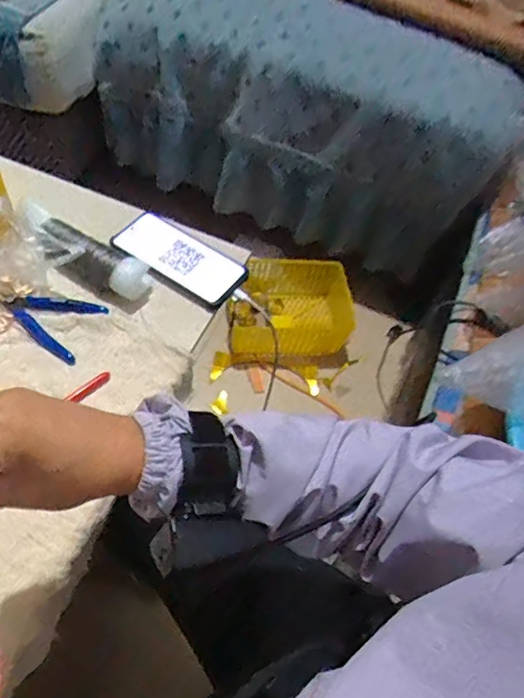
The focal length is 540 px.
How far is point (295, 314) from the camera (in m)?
1.172
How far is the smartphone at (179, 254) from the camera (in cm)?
64.0
